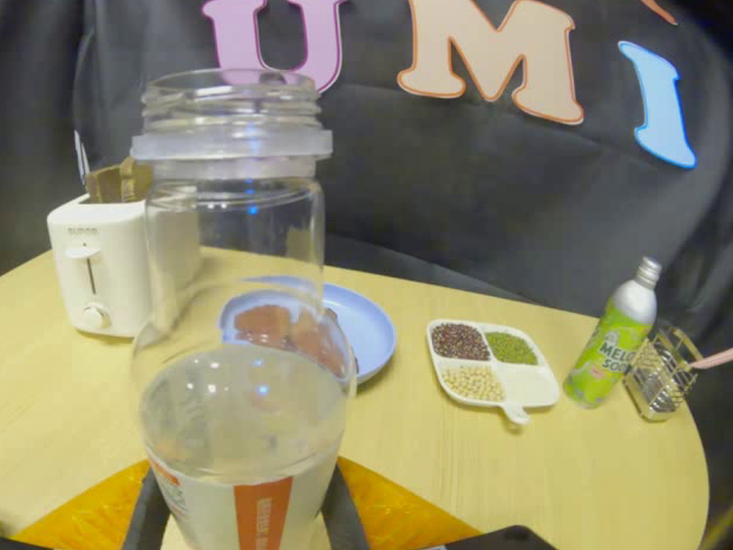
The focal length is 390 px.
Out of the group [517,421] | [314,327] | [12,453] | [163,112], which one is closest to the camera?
[163,112]

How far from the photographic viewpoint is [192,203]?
0.069 meters

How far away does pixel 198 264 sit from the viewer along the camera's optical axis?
0.241 feet

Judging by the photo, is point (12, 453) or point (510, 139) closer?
point (12, 453)

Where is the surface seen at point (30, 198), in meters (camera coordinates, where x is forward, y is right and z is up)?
(0.588, -0.700, 0.222)

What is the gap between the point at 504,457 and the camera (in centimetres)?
30.8

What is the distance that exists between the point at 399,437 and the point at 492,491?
0.106 m

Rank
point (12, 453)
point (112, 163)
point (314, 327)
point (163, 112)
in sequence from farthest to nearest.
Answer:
point (112, 163) → point (12, 453) → point (314, 327) → point (163, 112)

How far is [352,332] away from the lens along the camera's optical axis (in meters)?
0.442

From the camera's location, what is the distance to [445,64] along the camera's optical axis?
0.570 metres

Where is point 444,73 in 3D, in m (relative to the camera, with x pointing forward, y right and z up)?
(0.580, 0.165, 0.396)

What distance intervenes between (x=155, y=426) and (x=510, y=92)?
2.344 feet

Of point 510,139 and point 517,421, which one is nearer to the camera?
point 517,421

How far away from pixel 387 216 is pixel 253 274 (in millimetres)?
686

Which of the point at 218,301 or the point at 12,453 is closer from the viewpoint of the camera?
the point at 218,301

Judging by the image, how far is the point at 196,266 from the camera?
73mm

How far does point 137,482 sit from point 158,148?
0.399ft

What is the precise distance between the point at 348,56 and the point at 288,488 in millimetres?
724

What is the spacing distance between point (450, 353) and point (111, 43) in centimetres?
100.3

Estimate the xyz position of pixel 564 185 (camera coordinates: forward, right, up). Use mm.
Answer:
(625, 377, 189)

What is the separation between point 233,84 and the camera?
64 mm

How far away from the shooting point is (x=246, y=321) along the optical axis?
7.9 cm

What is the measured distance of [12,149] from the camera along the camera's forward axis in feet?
1.669
